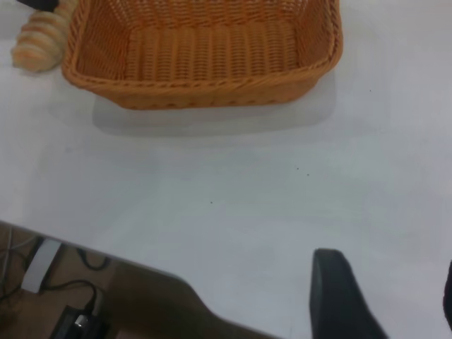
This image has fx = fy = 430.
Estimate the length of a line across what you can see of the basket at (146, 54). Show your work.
Real size ≈ 28.1 cm
Edges: (66, 54), (340, 54)
Size in pixels = 340 - 66 = 274 px
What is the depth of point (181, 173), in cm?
47.7
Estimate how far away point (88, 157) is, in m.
0.498
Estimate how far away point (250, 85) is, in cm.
41.7
